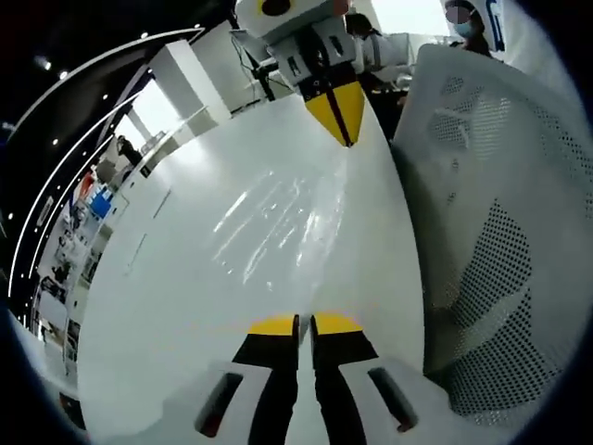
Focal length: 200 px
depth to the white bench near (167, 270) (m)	0.270
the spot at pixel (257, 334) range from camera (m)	0.080
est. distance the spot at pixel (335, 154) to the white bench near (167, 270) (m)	0.337
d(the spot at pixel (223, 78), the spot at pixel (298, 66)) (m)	4.066
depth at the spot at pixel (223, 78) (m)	2.795
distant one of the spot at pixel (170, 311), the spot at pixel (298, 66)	spot at pixel (170, 311)
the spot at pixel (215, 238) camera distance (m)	0.266
